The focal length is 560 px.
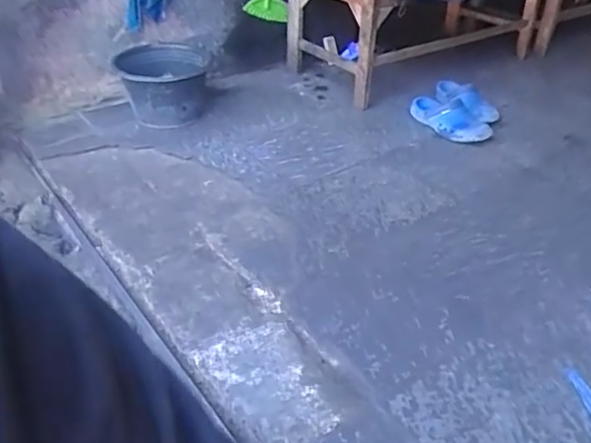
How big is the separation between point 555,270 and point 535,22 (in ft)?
4.578

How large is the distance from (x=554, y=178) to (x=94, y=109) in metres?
1.432

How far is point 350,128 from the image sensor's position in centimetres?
173.1

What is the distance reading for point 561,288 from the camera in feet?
3.838

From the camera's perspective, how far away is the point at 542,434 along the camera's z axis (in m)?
0.895

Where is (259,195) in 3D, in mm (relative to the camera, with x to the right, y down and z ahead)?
(-93, -67, 1446)

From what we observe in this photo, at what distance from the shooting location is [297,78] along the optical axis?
2.103m

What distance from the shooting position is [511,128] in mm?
1769

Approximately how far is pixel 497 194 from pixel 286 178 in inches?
22.14

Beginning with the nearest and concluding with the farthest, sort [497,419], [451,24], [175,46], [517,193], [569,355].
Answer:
[497,419], [569,355], [517,193], [175,46], [451,24]

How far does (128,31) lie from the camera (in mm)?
1803

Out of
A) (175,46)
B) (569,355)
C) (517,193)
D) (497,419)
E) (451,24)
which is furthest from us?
(451,24)

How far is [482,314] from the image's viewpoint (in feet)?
3.621

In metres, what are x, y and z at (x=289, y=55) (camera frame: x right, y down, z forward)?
(-0.023, -0.647, 2.179)

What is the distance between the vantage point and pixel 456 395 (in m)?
0.948

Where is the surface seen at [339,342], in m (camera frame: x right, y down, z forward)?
(0.082, 0.225, 1.039)

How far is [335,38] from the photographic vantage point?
2.144 meters

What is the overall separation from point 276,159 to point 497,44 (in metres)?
1.149

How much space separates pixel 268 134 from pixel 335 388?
955 millimetres

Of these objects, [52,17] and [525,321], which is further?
[52,17]

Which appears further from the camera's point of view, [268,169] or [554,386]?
[268,169]

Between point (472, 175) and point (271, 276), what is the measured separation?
69.0cm

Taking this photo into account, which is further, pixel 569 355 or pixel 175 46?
pixel 175 46
